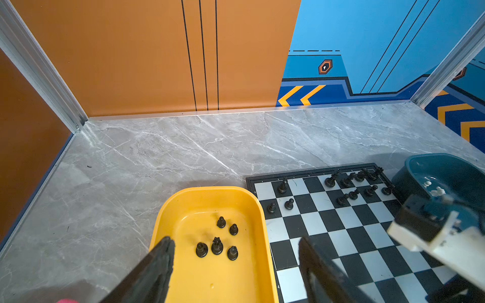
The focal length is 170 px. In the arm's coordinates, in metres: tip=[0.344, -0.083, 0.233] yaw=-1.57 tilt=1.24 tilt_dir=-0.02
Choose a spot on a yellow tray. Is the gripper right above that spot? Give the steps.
Yellow tray: pixel (214, 279)
Where the gripper would land: (224, 295)
Gap right in the image ≈ -0.016 m
Gap up in the image ≈ 0.019 m
Image right, in the arm's axes = (cos(yaw), sin(yaw)) = (cos(-1.57), sin(-1.57)) = (0.001, -1.000)
Image up, in the arm's axes = (-sin(yaw), cos(yaw)) = (1.000, 0.001)
Move = gap right * image right + gap up * image up = -0.016 * (0.001, -1.000) + 0.019 * (1.000, 0.001) = (0.019, 0.016) m
Target = tip + move = (0.344, -0.083) + (0.019, 0.016) = (0.363, -0.067) m
Distance to move = sqrt(0.019^2 + 0.016^2) = 0.025 m
Lined up (within 0.02 m)? 0.025 >= 0.02, so no
